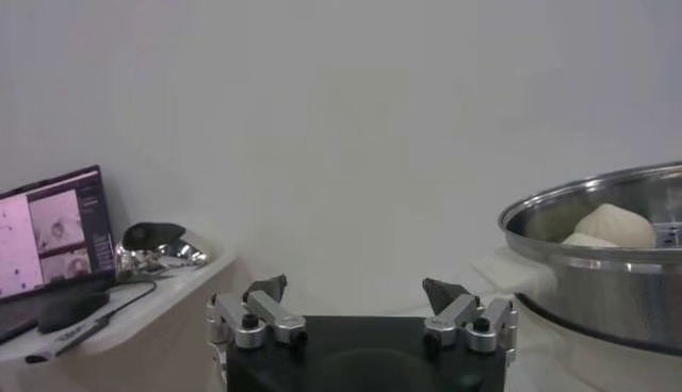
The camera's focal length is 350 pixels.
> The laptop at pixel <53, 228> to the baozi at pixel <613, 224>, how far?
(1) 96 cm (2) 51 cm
(1) 96 cm
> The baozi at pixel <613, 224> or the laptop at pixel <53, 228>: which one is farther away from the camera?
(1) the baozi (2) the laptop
(2) the laptop
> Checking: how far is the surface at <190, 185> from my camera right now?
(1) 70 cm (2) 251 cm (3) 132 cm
(1) 70 cm
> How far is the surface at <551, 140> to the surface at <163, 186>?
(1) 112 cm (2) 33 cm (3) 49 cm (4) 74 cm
(4) 74 cm
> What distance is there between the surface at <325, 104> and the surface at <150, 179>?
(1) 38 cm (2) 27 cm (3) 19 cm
(1) 38 cm
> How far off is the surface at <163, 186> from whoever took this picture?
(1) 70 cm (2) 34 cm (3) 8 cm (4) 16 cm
(1) 70 cm
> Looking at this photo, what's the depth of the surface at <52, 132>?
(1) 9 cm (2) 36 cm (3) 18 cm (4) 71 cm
(4) 71 cm
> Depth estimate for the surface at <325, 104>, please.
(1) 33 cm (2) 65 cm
(2) 65 cm
